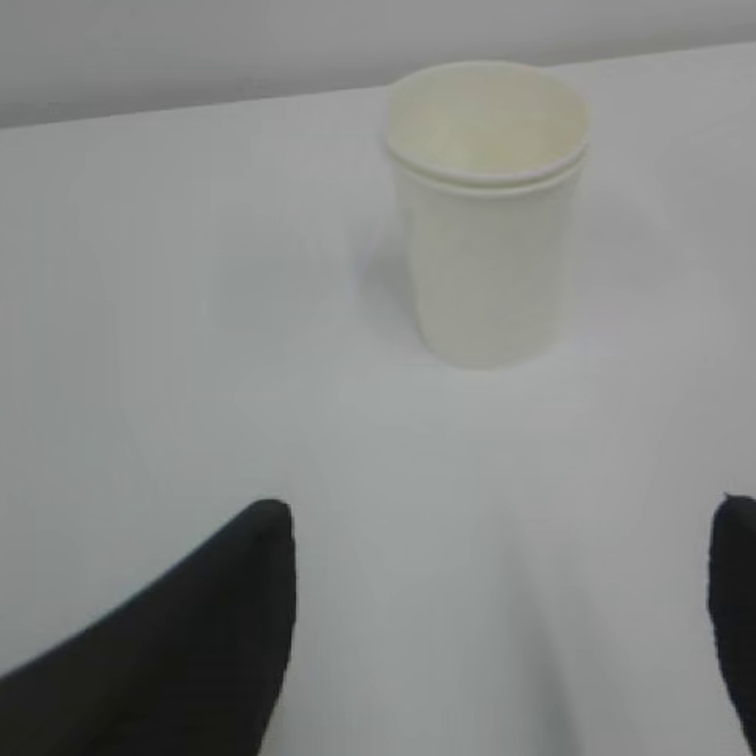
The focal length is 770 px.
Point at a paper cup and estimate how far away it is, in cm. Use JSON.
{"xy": [489, 211], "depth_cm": 23.0}
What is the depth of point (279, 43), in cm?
44.8
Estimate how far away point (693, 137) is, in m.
0.412
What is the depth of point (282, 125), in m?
0.422
